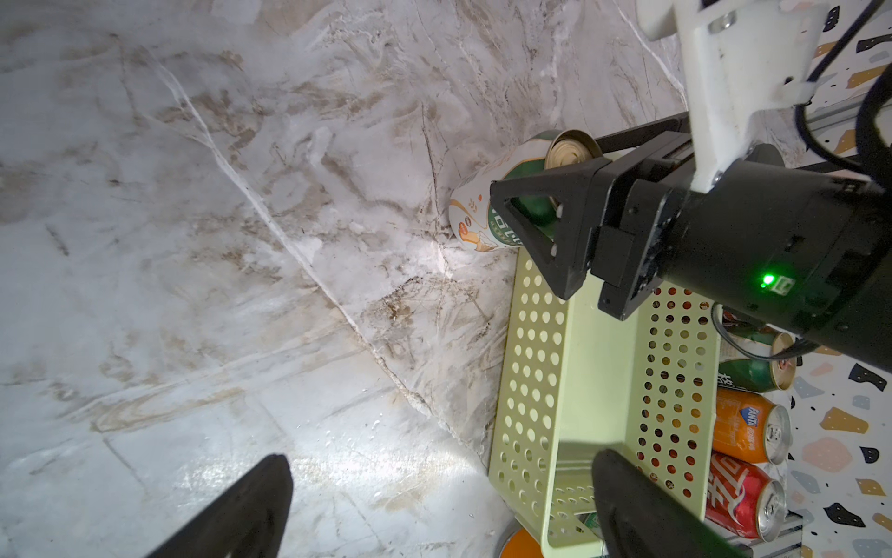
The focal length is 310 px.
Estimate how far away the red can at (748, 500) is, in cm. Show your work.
Physical size ~ 7.6 cm
Edge pixels: (708, 486), (785, 514)
Size in pixels = sqrt((785 - 708)**2 + (514 - 486)**2) = 82 px
Distance from the camera = focal length * physical size / size in pixels = 310 * 7.6 / 82 = 28.7 cm
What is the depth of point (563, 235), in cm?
14.6
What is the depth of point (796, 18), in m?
0.099
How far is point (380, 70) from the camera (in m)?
0.253
